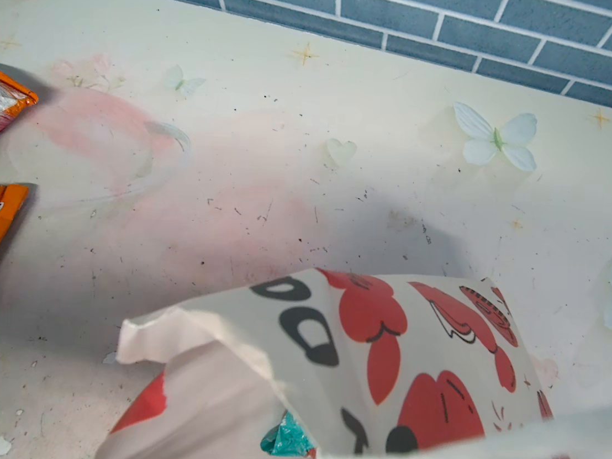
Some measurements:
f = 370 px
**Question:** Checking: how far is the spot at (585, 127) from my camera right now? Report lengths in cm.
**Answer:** 42.7 cm

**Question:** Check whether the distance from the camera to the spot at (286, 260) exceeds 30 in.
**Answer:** no

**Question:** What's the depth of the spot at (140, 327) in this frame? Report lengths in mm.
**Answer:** 99 mm

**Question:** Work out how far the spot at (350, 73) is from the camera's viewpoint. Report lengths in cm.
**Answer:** 46.5 cm

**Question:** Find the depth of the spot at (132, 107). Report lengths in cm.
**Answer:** 44.6 cm

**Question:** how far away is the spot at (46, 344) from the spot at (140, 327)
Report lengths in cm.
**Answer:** 31.0 cm

